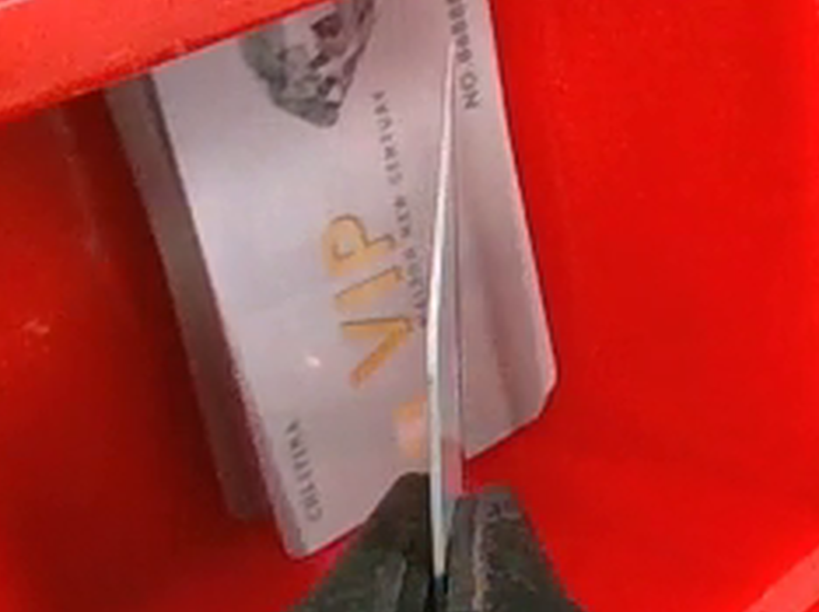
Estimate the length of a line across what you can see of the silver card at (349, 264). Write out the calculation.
Actual span ≈ 5.6 cm
Edges: (180, 314), (522, 213)
Span in pixels = √((522 - 180)² + (314 - 213)²) = 357 px
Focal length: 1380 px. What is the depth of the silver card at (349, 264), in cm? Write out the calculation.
Distance from the camera = focal length × actual span / span in pixels = 1380 × 5.6 / 357 = 21.6 cm
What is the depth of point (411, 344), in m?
0.213
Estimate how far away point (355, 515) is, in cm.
21.6
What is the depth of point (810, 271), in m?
0.185
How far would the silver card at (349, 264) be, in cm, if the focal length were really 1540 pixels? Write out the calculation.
Distance from the camera = focal length × actual span / span in pixels = 1540 × 5.6 / 357 = 24.2 cm
